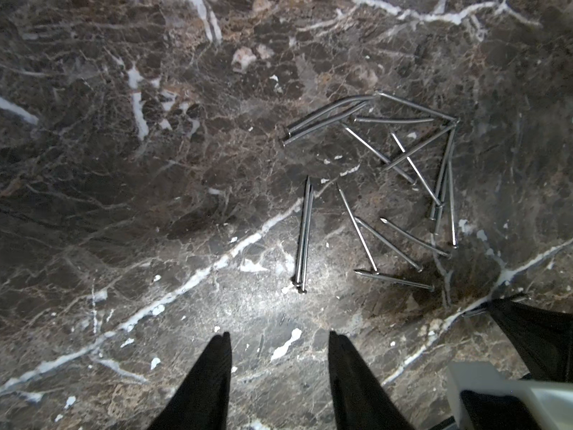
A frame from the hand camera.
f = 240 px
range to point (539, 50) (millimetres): 210
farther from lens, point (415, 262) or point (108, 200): point (415, 262)
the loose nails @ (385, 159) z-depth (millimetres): 184
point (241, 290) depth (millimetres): 174
